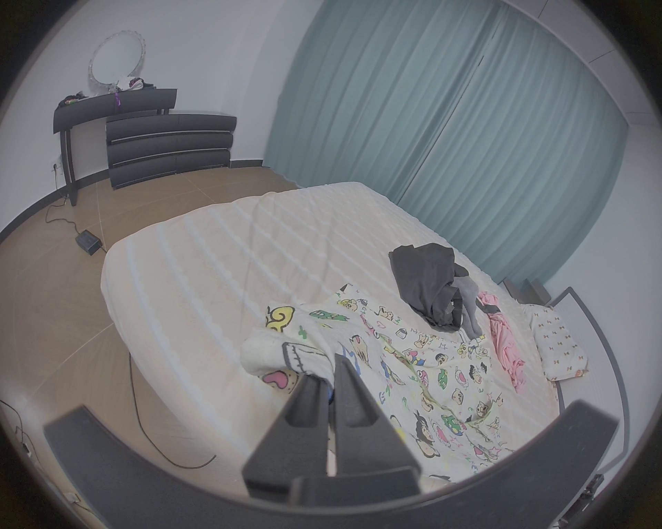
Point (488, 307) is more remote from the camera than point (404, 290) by 15.4 cm.
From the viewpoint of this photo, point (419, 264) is 50.9 cm away.
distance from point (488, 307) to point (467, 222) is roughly 95.5 cm
